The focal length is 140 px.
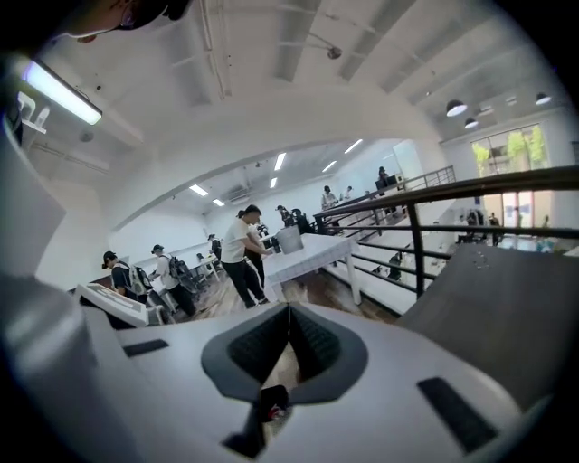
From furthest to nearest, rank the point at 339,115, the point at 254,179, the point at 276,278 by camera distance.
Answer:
the point at 254,179 → the point at 339,115 → the point at 276,278

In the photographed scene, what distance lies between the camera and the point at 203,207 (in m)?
5.04

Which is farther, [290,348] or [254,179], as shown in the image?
[254,179]

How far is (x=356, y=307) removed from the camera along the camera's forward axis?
1.27 m

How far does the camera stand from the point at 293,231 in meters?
1.41

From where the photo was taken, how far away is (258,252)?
173.1 cm

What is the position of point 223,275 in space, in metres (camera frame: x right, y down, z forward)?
(-2.391, 1.440, 4.456)

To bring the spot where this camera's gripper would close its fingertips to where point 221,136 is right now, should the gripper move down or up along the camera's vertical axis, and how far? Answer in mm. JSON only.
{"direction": "up", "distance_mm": 1538}

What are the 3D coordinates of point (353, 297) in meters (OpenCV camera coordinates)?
(0.729, 0.737, 1.432)

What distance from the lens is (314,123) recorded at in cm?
201.2

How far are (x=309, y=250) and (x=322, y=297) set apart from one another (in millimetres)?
792

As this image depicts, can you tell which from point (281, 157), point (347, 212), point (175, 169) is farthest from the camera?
point (281, 157)

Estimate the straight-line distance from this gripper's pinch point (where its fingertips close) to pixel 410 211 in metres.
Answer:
1.00

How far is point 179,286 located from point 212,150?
2571 mm

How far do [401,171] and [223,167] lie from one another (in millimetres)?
5170

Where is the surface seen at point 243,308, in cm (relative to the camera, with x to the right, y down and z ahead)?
(-76.4, 121.1, 201.4)

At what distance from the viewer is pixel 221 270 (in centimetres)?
500.7

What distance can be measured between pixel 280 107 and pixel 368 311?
10.541ft

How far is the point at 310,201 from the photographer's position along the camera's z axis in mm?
5711

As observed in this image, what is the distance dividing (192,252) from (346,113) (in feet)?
19.70

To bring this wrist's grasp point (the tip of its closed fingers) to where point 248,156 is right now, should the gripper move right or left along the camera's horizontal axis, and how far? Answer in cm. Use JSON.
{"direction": "left", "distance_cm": 60.3}

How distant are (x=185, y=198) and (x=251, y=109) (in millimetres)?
3921

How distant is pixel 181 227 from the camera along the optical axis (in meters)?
4.08

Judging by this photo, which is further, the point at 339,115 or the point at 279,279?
the point at 339,115

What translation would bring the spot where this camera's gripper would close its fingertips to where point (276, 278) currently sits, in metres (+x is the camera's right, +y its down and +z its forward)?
(-0.103, 0.291, 0.923)

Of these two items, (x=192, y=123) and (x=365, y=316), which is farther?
(x=192, y=123)

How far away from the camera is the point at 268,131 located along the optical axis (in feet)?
6.04
